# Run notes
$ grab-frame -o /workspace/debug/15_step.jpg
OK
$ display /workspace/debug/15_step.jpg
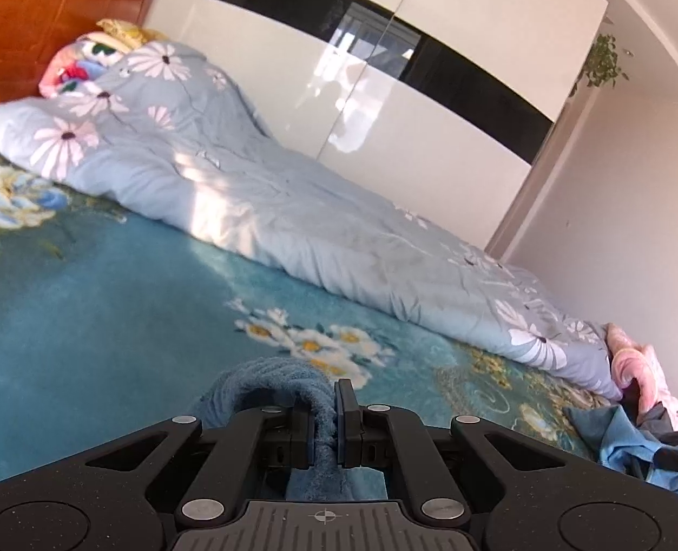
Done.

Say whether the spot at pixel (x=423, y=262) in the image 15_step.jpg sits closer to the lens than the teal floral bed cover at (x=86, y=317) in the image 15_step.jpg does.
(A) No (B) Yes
(A)
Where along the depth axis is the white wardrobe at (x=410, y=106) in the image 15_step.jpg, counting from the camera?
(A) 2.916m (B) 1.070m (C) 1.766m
(C)
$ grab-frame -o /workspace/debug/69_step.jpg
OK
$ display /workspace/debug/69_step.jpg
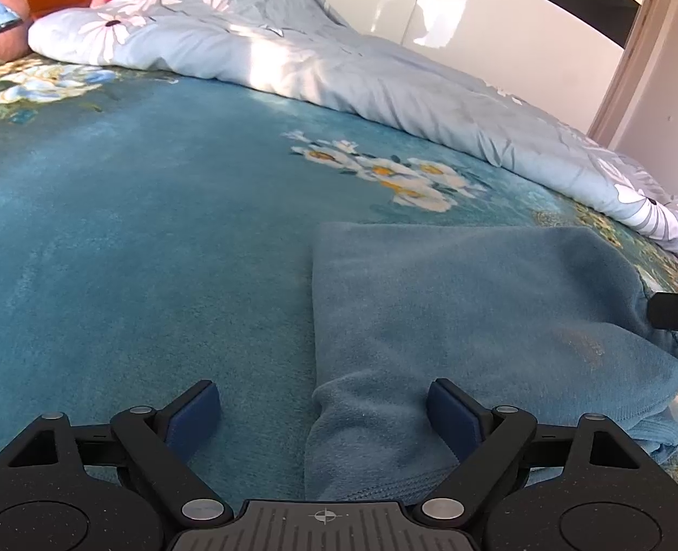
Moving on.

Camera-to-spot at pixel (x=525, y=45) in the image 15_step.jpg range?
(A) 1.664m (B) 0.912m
(A)
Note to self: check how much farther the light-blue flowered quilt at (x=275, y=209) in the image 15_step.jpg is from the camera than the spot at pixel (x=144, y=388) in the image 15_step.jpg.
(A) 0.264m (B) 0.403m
(B)
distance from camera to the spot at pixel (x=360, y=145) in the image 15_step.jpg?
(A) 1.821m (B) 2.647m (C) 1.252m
(A)
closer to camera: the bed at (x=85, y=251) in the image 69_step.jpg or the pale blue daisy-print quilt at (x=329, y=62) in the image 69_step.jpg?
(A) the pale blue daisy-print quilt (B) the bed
(B)
